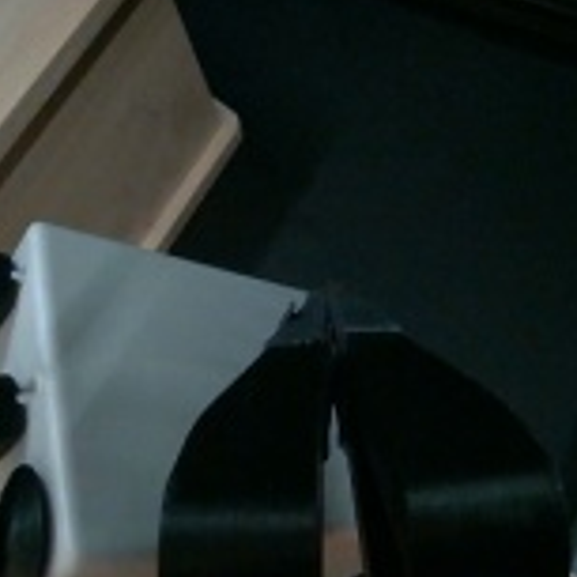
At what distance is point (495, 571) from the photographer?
72mm

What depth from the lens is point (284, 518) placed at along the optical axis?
7.3 cm

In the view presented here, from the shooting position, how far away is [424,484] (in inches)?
2.95

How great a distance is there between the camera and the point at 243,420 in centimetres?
8.9

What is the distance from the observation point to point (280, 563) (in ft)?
0.24

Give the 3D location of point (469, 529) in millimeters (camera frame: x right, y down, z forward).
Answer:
(22, 22, 72)

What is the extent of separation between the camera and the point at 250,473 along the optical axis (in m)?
0.08

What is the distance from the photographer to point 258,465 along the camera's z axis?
0.08 m

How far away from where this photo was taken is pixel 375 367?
0.333ft

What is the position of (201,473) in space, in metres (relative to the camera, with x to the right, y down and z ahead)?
(-0.011, 0.018, 0.079)

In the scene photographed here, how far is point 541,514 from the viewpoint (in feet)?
0.24

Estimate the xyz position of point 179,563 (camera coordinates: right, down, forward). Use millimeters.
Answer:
(-13, 25, 73)
